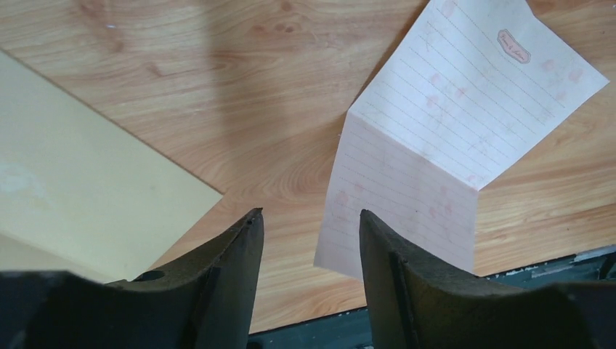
What depth would a depth sensor at the camera report for the envelope at (80,188)? Report lengths in centimetres.
Answer:
19.5 cm
From this vantage point, how far off is the spot at (296,94)? Report lengths in centimetres.
Answer:
19.1 cm
Compute the depth of the spot at (199,315) in camera coordinates. Report lengths in centimetres.
Answer:
6.3 cm
